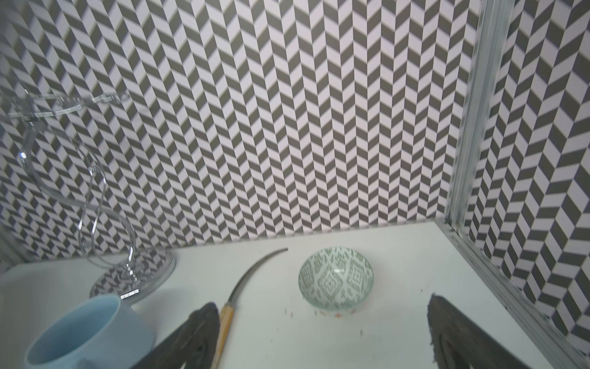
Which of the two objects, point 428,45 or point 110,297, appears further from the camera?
point 428,45

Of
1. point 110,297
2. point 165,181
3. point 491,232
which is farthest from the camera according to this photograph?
point 165,181

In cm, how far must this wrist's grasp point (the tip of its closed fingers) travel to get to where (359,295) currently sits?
26.4

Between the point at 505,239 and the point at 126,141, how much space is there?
77.5 cm

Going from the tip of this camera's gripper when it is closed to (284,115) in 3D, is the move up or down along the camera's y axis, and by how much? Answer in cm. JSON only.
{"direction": "up", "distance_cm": 19.3}

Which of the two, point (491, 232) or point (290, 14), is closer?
point (290, 14)

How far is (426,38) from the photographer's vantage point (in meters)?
0.362

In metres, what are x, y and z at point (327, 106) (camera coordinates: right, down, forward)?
(0.049, -0.157, 0.413)

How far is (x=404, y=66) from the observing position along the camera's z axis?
1.249 feet

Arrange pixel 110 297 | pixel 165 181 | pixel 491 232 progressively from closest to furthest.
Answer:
1. pixel 110 297
2. pixel 491 232
3. pixel 165 181

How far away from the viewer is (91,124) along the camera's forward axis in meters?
0.429

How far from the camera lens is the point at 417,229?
47.2cm

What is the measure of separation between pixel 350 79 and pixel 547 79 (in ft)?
0.900

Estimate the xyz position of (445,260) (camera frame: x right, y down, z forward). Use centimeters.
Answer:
(27.1, 12.3, 39.3)

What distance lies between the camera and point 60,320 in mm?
287

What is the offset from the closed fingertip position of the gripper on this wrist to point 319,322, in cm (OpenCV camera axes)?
(2.0, 13.6, 21.9)

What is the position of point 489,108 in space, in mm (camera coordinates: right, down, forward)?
(343, -141, 379)

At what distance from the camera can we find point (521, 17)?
12.13 inches

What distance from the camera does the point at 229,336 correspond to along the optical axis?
310mm

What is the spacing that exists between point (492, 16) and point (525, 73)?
0.346 feet

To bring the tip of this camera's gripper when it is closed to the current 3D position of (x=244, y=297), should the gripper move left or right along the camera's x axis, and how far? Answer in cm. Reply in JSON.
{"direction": "left", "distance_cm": 10.9}

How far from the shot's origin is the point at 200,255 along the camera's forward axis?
0.485 metres

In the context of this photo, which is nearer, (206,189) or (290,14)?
(290,14)

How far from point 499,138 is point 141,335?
66.2 cm

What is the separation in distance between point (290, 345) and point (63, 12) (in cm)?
62.8

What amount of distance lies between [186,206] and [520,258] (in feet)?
2.223

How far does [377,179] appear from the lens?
471mm
